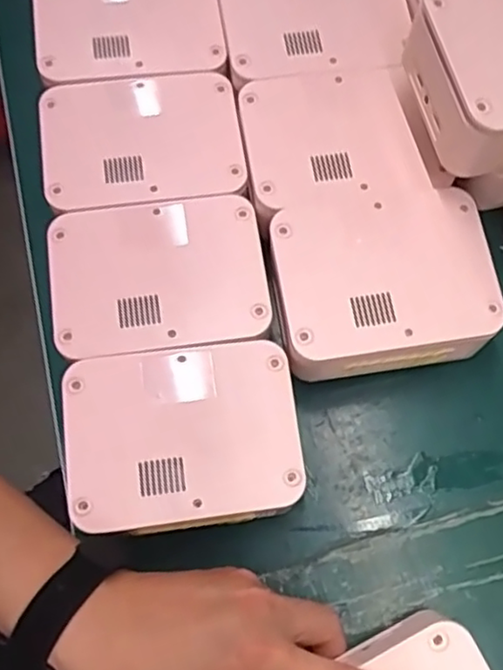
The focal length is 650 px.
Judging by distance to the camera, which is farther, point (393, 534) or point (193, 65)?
point (193, 65)

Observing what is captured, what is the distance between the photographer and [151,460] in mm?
354

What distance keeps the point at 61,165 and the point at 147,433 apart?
0.180 meters

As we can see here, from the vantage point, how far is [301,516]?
0.389 meters

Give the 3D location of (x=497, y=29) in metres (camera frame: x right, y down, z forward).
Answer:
(0.135, -0.165, 0.360)

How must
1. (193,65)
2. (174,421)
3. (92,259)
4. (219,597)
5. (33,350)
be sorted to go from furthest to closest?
(33,350) → (193,65) → (92,259) → (174,421) → (219,597)

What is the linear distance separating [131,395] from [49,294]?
0.082m

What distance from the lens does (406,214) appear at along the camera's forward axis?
1.290 ft

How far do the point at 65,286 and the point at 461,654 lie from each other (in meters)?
0.296

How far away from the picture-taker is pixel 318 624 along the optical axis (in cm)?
32.7

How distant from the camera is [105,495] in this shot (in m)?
0.345

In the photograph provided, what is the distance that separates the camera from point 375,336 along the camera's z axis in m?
0.365

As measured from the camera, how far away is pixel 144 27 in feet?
1.547

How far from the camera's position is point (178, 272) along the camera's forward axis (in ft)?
1.317

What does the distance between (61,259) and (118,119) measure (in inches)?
4.07

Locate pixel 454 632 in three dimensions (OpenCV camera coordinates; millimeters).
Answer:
(99, 147, 302)

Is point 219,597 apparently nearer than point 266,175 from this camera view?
Yes

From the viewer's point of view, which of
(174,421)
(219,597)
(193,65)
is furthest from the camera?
(193,65)

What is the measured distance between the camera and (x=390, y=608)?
36.4 centimetres

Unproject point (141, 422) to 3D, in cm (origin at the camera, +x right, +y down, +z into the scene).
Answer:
(-6.0, 5.1, 36.3)

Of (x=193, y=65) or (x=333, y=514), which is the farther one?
(x=193, y=65)

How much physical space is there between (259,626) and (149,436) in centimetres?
11.9

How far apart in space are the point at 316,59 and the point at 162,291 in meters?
0.189
